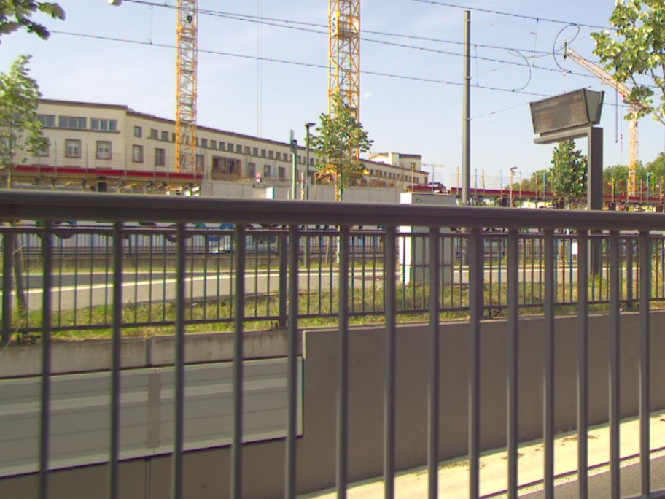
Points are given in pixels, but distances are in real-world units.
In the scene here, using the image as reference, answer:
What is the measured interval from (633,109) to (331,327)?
738cm

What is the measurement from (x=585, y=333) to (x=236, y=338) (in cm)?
445

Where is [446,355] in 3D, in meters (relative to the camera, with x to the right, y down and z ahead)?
(1.33, 1.19, 8.30)

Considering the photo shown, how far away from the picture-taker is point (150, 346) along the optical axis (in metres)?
7.16

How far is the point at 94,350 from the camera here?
275 inches

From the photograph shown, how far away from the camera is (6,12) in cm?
764

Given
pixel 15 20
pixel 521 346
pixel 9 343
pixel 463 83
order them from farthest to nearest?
pixel 463 83, pixel 521 346, pixel 15 20, pixel 9 343

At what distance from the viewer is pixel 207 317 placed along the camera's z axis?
8.92 metres

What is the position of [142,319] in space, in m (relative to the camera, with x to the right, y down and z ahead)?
(-2.07, 0.76, 8.58)

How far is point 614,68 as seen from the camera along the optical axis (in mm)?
11458

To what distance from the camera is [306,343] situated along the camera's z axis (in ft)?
25.1

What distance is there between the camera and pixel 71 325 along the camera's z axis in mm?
7100

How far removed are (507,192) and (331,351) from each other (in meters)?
47.0

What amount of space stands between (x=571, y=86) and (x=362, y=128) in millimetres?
13370

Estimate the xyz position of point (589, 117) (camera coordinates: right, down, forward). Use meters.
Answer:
(4.60, -2.28, 12.26)

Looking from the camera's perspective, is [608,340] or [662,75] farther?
[662,75]

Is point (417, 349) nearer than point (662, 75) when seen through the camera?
Yes

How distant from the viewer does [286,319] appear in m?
8.49

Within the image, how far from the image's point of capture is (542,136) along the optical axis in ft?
43.9

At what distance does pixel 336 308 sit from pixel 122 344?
2.93 metres

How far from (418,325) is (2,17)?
17.1 ft

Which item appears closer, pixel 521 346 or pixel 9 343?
pixel 9 343

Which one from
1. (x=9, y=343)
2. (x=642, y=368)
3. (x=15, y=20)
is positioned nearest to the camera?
(x=9, y=343)
